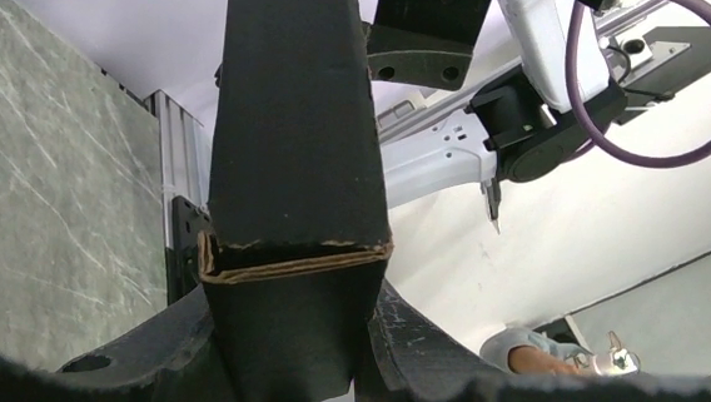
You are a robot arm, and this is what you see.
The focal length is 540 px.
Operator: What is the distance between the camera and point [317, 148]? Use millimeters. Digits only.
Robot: 80
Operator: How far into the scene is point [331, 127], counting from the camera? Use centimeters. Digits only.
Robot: 8.2
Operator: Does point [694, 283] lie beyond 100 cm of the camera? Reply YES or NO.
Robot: YES.
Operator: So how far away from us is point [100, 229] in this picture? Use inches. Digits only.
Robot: 19.1
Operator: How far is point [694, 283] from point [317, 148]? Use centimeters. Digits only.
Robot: 300.4
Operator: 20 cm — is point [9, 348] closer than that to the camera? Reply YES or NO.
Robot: NO.
